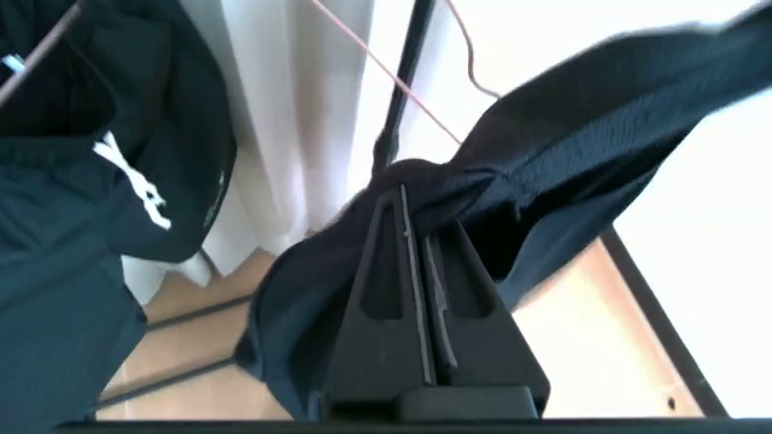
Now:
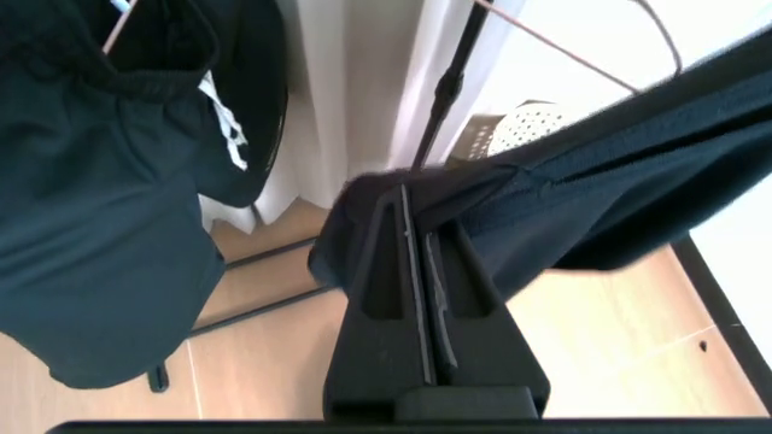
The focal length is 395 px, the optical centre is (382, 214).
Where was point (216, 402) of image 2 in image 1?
out of view
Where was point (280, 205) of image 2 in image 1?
[238, 256]
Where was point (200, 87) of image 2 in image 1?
[96, 150]
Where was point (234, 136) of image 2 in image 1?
[150, 196]
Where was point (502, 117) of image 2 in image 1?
hidden
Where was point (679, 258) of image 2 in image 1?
[644, 310]
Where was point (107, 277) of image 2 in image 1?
out of view
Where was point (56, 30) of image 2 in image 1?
out of view
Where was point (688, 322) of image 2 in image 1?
[654, 376]
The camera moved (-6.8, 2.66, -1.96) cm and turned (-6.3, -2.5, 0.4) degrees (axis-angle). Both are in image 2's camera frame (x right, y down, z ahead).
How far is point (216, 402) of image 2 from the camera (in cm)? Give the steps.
In image 1: out of view, so can't triangulate
Depth by eye ≈ 106.9 cm
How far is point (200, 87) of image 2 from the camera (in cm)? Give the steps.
In image 1: (96, 150)
Lens distortion: small
Corrected for the turn = (96, 150) rotated by (6.3, 2.5, -0.4) degrees = (115, 109)
Parallax in x = 115 − 200 = -85 px
Pixels from centre = 115 − 382 = -267 px
Depth = (focal length × move right − pixels from centre × move ahead) ÷ parallax = (395 × (-6.8) − (-267) × (-1.96)) ÷ (-85) = (-2686 − 523.32) ÷ (-85) = -3209.32 ÷ (-85) = 37.8 cm
